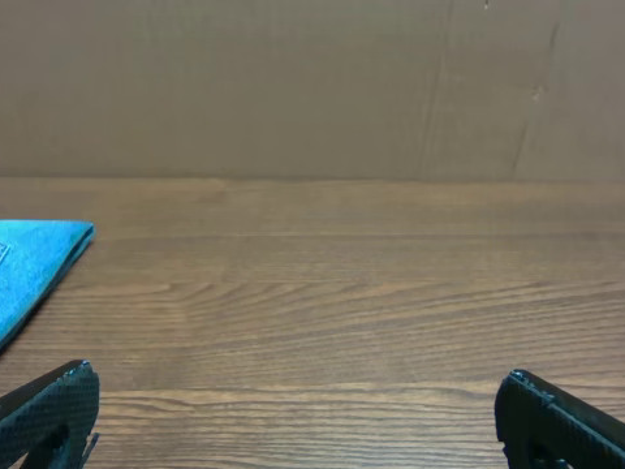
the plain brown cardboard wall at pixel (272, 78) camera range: 21.6 inches
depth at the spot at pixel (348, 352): 13.0 inches
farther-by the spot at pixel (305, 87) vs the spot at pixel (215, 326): 8.4 inches
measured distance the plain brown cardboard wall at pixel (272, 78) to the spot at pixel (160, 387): 16.0 inches
